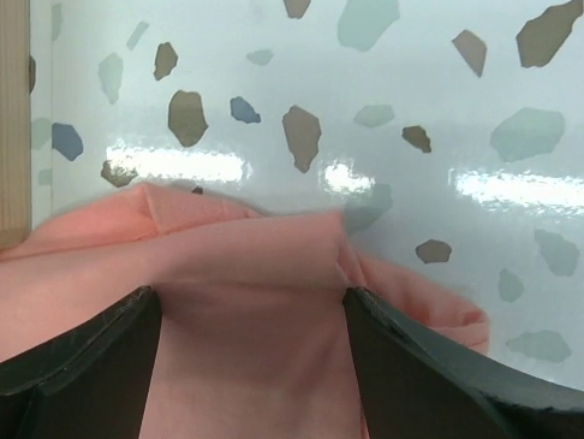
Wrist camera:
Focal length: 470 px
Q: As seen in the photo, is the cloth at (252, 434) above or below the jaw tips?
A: below
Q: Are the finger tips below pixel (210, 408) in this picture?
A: no
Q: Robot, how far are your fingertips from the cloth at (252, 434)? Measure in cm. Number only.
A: 4.6
